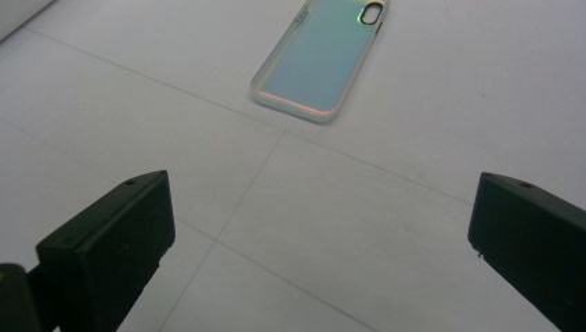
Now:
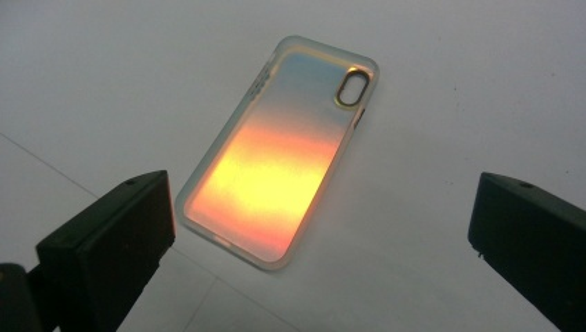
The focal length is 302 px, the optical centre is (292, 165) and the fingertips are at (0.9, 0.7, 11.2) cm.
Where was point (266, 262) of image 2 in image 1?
[321, 114]
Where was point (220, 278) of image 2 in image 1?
[286, 131]
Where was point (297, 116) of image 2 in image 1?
[332, 33]
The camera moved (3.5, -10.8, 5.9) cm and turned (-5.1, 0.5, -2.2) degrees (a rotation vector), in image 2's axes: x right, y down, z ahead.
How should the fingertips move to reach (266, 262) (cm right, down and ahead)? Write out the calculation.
Match in image 1: (321, 114)
Lens distortion: small
Without the rotation = (321, 114) rotated by (5.1, -0.5, 2.2) degrees = (321, 87)
Shift in y = 87 - 262 = -175 px
Pixels from centre = 87 - 165 = -78 px
Depth = (focal length × move down - pixels from centre × move ahead) / shift = (302 × (-10.8) - (-78) × 5.9) / (-175) = (-3261.6 - (-460.2)) / (-175) = -2801.4 / (-175) = 16.0 cm
Right of the camera = (x - centre x) × depth / focal length = (266 - 292) × 16.0 / 302 = -1.4 cm
Down from the camera = (y - centre y) × depth / focal length = (262 - 165) × 16.0 / 302 = 5.1 cm
From the fingertips = (right, down, depth) - fingertips = (-1.4, 5.1, 16.0) - (0.9, 0.7, 11.2) = (-2.3, 4.4, 4.8) cm
Would closing now pinch that exact spot? no
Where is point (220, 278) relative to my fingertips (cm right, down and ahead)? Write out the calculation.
Match in image 1: (286, 131)
Lens distortion: small
Without the rotation = (286, 131) rotated by (5.1, -0.5, 2.2) degrees = (285, 103)
Shift in y = 103 - 278 = -175 px
Pixels from centre = 103 - 165 = -62 px
Depth = (focal length × move down - pixels from centre × move ahead) / shift = (302 × (-10.8) - (-62) × 5.9) / (-175) = (-3261.6 - (-365.8)) / (-175) = -2895.8 / (-175) = 16.5 cm
Right of the camera = (x - centre x) × depth / focal length = (220 - 292) × 16.5 / 302 = -3.9 cm
Down from the camera = (y - centre y) × depth / focal length = (278 - 165) × 16.5 / 302 = 6.2 cm
From the fingertips = (right, down, depth) - fingertips = (-3.9, 6.2, 16.5) - (0.9, 0.7, 11.2) = (-4.8, 5.5, 5.3) cm
Would closing now pinch that exact spot? no
